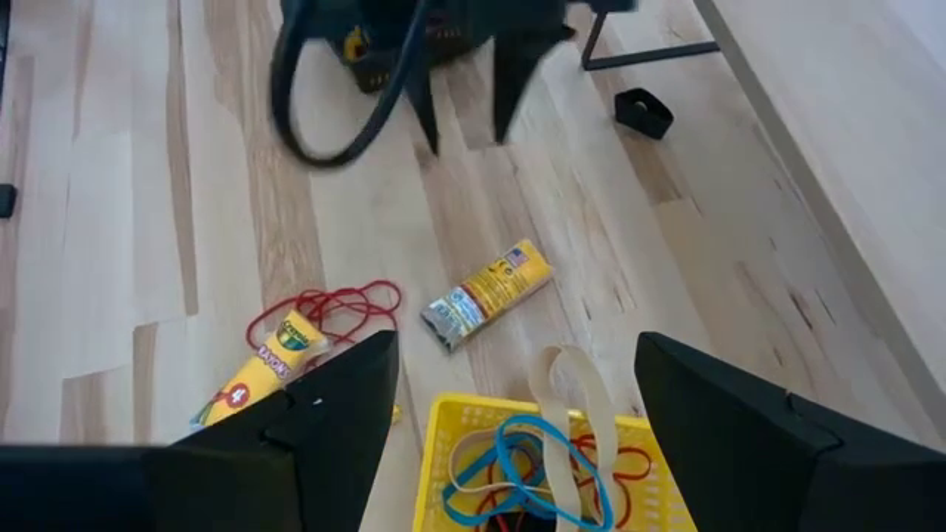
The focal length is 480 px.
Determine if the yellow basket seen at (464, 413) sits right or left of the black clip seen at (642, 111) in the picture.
left
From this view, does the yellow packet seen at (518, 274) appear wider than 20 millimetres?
yes
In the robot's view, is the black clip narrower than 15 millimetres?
no
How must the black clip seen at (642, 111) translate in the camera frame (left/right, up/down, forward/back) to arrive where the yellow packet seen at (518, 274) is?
left: 112 millimetres, down: 137 millimetres, back: 67 millimetres
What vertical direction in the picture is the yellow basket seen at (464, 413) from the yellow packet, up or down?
down
